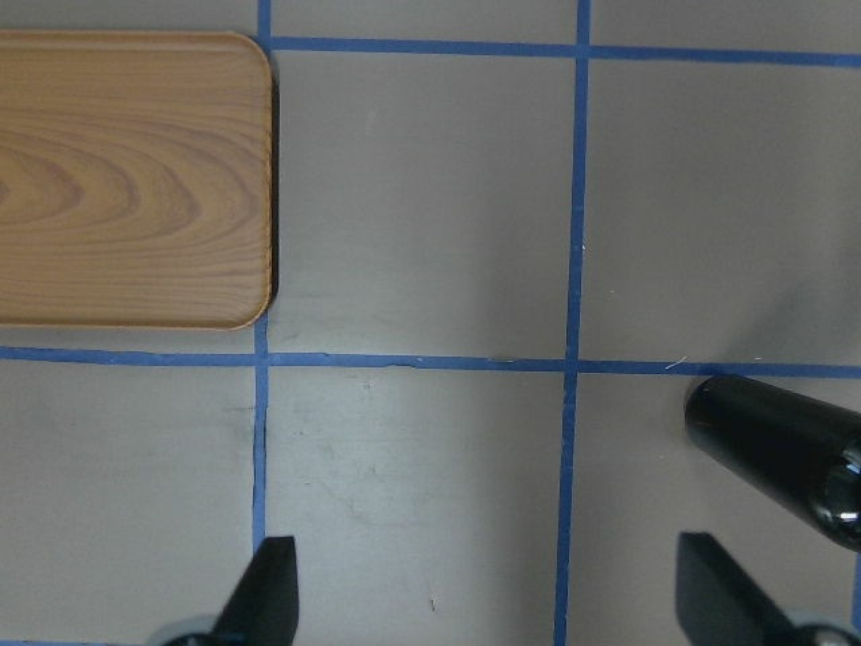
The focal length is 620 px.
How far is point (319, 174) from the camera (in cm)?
47.6
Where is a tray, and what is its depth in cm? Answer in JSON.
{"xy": [120, 174], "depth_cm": 47.3}
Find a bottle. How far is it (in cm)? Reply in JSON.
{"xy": [774, 451], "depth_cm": 36.0}
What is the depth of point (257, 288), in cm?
47.7
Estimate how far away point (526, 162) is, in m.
0.476
